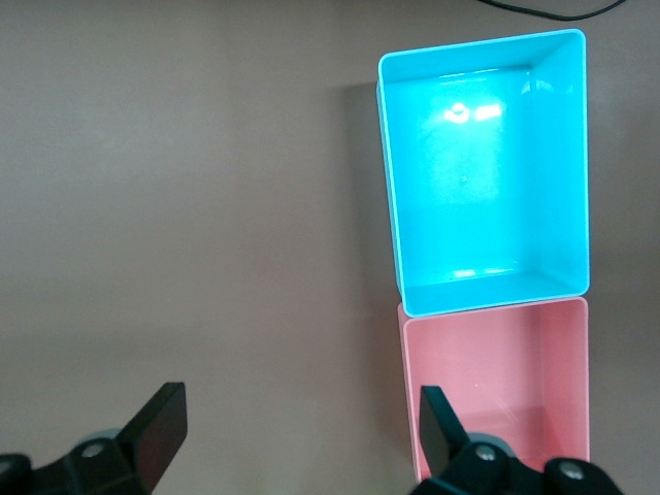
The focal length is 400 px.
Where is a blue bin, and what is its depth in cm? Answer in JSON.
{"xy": [485, 118], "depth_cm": 56.7}
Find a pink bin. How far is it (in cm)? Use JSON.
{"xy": [509, 365], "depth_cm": 63.1}
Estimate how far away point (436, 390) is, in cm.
14.1
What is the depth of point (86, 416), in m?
0.631
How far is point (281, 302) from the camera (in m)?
0.607
